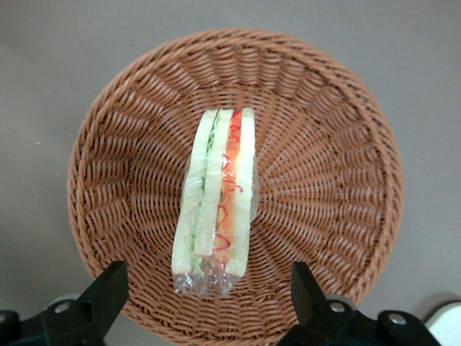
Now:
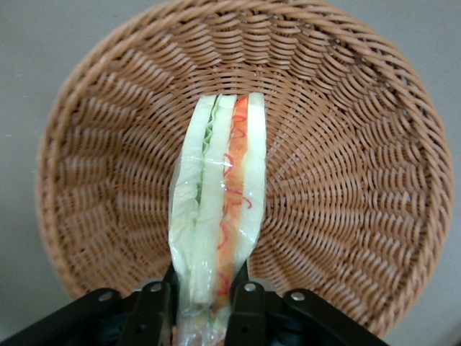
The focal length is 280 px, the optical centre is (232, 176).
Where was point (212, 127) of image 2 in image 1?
[214, 134]
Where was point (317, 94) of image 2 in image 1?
[297, 108]
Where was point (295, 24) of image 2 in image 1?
[277, 55]
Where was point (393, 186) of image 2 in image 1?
[359, 182]
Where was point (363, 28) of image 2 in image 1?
[328, 59]
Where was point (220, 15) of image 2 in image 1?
[218, 48]
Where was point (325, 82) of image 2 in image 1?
[303, 99]
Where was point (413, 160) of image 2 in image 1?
[372, 160]
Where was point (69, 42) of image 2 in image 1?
[93, 66]
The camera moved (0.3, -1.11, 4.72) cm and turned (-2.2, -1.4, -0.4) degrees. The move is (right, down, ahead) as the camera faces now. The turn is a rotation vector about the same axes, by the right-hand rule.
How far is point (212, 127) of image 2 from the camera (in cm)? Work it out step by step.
Same point in image 1: (214, 134)
Lens distortion: small
With the camera's turn undone = (214, 134) rotated by (2.2, 1.4, 0.4) degrees = (221, 123)
Shift in x = 221 - 212 = 9 px, too small to triangulate
Depth by eye ~ 17.6 cm
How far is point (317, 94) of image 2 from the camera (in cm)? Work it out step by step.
Same point in image 1: (297, 108)
Lens distortion: small
With the camera's turn undone = (297, 108) rotated by (2.2, 1.4, 0.4) degrees = (305, 97)
Shift in x = 305 - 317 = -12 px
Pixels from centre = 305 - 232 = 73 px
Depth = (focal length * move right - pixels from centre * move ahead) / shift = (280 * 0.3 - 73 * 4.72) / (-12) = (84 - 344.56) / (-12) = -260.56 / (-12) = 21.7 cm
